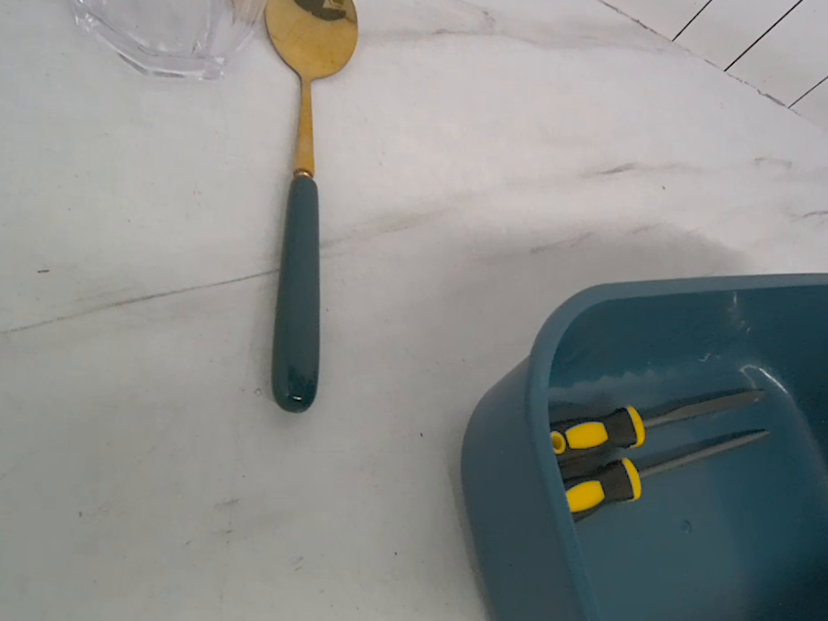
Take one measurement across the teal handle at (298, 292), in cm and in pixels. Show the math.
Physical size ~ 8.5 cm
Edges: (292, 411), (305, 175)
Size in the image = sqrt((305 - 292)**2 + (411 - 175)**2) = 236 px
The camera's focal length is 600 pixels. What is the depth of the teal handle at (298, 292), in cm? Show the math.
Depth = focal length * physical size / size in the image = 600 * 8.5 / 236 = 21.6 cm
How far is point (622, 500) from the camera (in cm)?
24.0
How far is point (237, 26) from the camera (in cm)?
21.7
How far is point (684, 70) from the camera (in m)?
0.411
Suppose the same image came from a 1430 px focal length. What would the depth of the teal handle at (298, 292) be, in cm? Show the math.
Depth = focal length * physical size / size in the image = 1430 * 8.5 / 236 = 51.5 cm
